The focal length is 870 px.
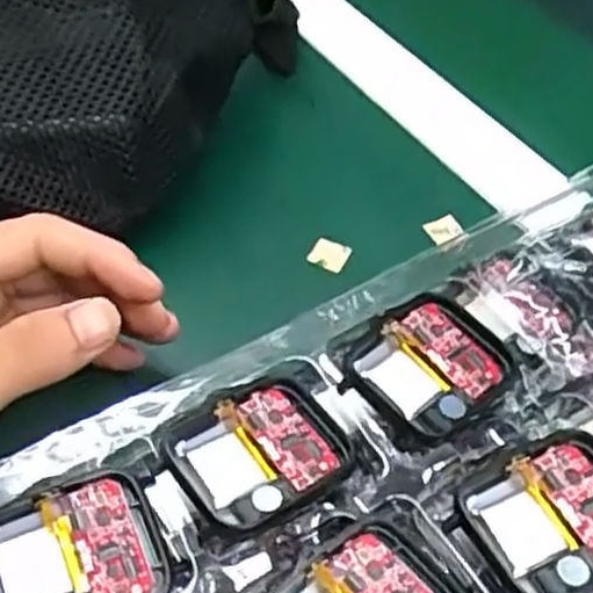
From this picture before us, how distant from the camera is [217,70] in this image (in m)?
0.390

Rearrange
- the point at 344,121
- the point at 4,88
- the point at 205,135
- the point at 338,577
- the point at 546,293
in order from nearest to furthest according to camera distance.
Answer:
the point at 338,577 < the point at 546,293 < the point at 4,88 < the point at 205,135 < the point at 344,121

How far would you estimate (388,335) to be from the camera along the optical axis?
0.249 m

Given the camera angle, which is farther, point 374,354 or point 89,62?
point 89,62

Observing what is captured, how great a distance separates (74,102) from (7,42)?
0.111 ft

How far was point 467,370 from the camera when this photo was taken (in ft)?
0.800

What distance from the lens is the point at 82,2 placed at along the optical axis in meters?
0.353

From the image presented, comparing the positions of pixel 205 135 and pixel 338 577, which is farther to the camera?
pixel 205 135

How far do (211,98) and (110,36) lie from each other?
0.178 ft

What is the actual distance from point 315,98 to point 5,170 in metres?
0.162

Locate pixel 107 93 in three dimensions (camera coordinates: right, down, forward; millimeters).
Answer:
(-75, -81, 348)

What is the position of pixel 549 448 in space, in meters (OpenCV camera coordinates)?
(0.064, 0.039, 0.220)

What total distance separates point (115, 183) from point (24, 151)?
0.039 metres

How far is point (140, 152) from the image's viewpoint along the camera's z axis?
358 millimetres

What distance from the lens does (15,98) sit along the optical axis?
33.4 centimetres

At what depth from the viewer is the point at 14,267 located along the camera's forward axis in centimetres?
28.6

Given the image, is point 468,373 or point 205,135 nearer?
point 468,373

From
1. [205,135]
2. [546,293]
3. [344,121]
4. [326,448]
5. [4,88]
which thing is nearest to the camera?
[326,448]

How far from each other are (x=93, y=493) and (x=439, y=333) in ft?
0.347

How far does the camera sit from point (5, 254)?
0.930ft

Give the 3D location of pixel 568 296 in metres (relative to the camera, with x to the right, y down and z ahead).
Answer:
(0.083, 0.000, 0.266)

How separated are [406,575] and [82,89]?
0.232 metres

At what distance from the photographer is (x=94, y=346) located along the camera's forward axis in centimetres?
27.4
